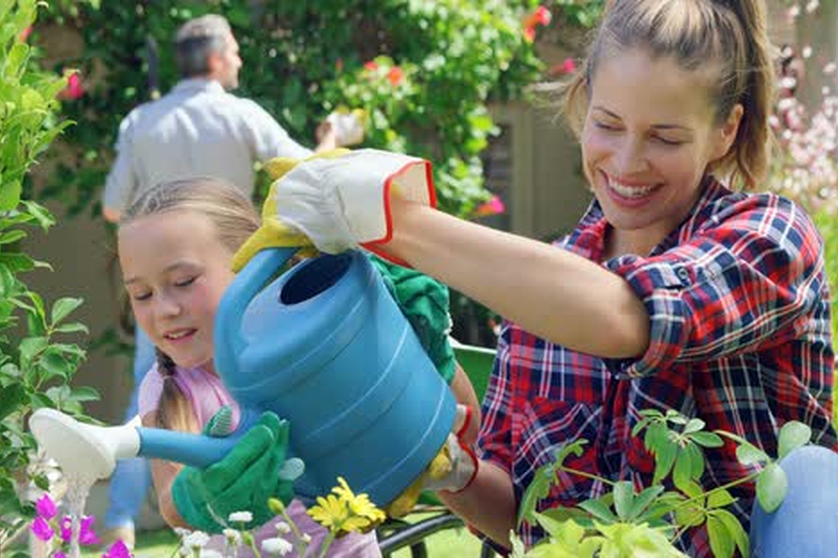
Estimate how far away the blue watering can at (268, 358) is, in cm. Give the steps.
Endpoints: (29, 416), (434, 459)
Real span ≈ 31.1 cm
Span in the image = √((434 - 29)² + (459 - 416)²) = 407 px
Focal length ≈ 2240 px
Distance = focal length · real span / span in the image = 2240 · 31.1 / 407 = 171.2 cm
